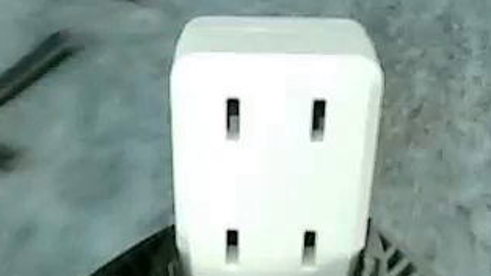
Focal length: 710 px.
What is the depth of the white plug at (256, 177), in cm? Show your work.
Real span ≈ 3.1 cm
Edge pixels: (174, 177), (370, 177)
Apparent span = 370 − 174 = 196 px
Depth = focal length × real span ÷ apparent span = 710 × 3.1 ÷ 196 = 11.2 cm
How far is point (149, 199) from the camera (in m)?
0.162
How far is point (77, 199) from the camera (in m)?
0.161
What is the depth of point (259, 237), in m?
0.116
